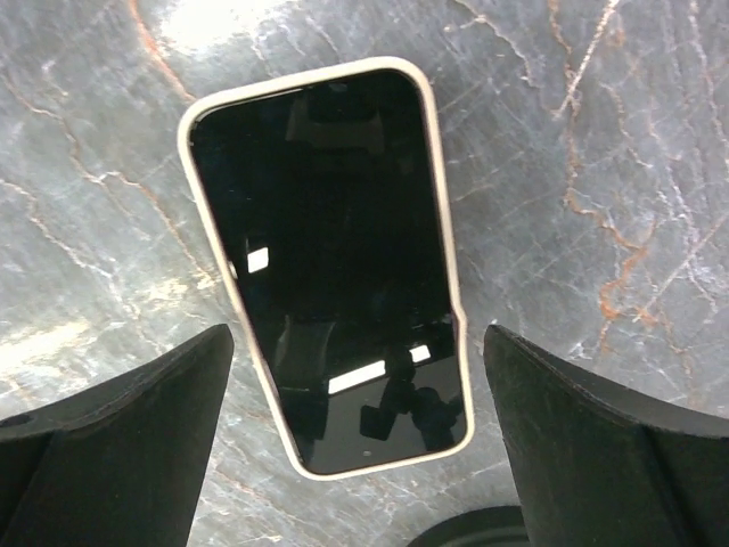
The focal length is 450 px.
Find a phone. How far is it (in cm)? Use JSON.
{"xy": [314, 171], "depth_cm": 13.6}
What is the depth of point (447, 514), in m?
0.213
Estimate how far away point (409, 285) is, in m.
0.151
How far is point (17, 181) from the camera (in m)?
0.141
